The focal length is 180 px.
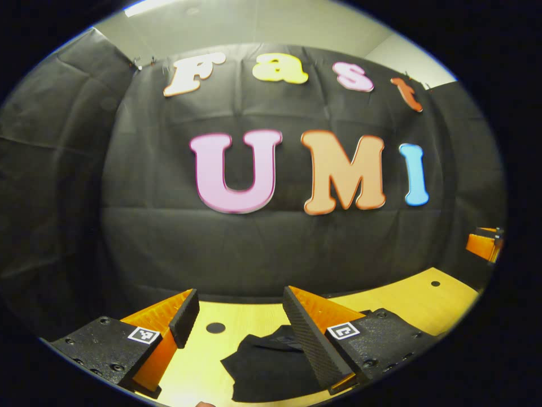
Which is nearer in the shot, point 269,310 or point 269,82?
point 269,310

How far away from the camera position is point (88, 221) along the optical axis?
1.276 ft

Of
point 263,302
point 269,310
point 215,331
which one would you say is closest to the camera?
point 215,331

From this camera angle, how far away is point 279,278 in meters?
0.544

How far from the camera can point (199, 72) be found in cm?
53.9

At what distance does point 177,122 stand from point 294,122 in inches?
16.52

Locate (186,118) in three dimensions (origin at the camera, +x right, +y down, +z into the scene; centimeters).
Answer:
(-29.3, -35.5, 53.0)

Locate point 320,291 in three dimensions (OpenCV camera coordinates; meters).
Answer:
(0.189, 0.347, 0.547)

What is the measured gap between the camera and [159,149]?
52.1cm

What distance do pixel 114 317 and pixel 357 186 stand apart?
43.98 inches

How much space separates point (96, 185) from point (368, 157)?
1023 millimetres

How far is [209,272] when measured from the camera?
1.686ft

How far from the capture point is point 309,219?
0.543 metres

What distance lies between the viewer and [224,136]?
0.532 m

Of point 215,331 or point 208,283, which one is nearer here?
point 215,331

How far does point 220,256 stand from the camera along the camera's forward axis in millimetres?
519

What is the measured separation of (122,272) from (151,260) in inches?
6.94

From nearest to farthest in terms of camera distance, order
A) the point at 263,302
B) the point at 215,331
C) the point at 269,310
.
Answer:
the point at 215,331 < the point at 269,310 < the point at 263,302

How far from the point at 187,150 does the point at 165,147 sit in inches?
3.66

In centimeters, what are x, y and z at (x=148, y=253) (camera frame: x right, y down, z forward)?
(-41.3, 19.9, 48.6)

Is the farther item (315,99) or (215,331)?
(315,99)

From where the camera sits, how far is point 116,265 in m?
0.464

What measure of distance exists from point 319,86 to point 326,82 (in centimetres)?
4.3
